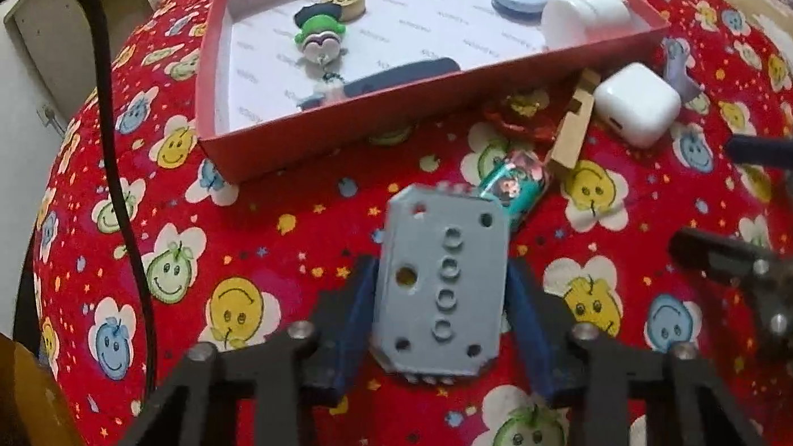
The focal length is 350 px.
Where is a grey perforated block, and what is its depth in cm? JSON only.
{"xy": [436, 323], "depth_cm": 10.3}
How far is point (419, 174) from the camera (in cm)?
14.8
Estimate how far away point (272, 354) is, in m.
0.065
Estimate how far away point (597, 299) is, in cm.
11.7
